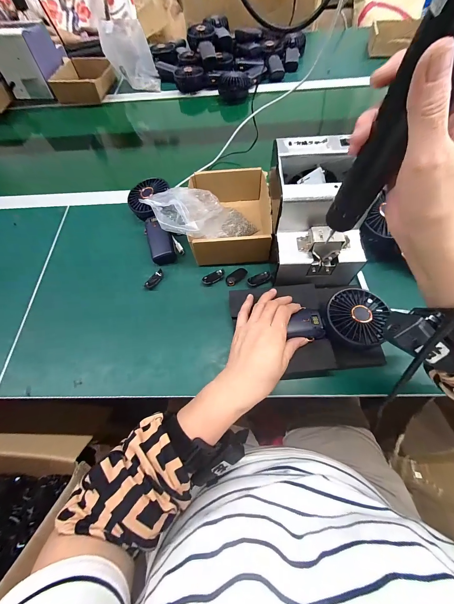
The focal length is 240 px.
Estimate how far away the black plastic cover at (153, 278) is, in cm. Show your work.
Opposite edges: (145, 289), (162, 271)
Physical span ≈ 4.3 cm
Span in the image = sqrt((162 - 145)^2 + (289 - 271)^2) = 25 px
Distance = focal length * physical span / span in the image = 240 * 4.3 / 25 = 41.3 cm
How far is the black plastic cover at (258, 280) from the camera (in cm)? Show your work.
Opposite edges: (247, 284), (271, 275)
Physical span ≈ 4.4 cm
Span in the image = sqrt((271 - 247)^2 + (284 - 275)^2) = 26 px
Distance = focal length * physical span / span in the image = 240 * 4.4 / 26 = 40.6 cm
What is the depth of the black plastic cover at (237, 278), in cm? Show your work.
Opposite edges: (226, 284), (246, 270)
Physical span ≈ 4.3 cm
Span in the image = sqrt((246 - 226)^2 + (284 - 270)^2) = 24 px
Distance = focal length * physical span / span in the image = 240 * 4.3 / 24 = 43.0 cm
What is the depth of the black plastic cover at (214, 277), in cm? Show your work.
Opposite edges: (202, 283), (224, 272)
Physical span ≈ 4.4 cm
Span in the image = sqrt((224 - 202)^2 + (283 - 272)^2) = 25 px
Distance = focal length * physical span / span in the image = 240 * 4.4 / 25 = 42.2 cm
